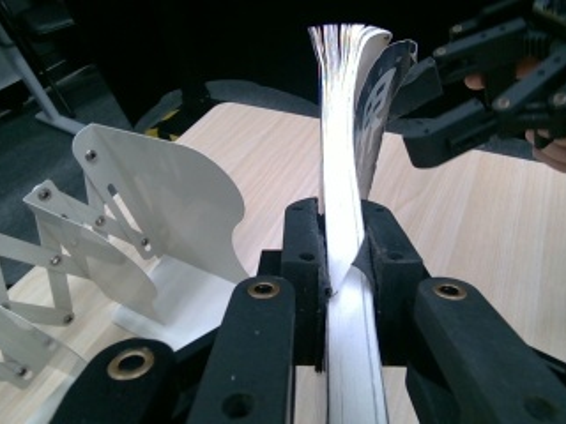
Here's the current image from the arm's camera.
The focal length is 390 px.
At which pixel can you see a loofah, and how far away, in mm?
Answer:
not in the image
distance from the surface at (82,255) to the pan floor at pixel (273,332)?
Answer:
no pan floor in this image
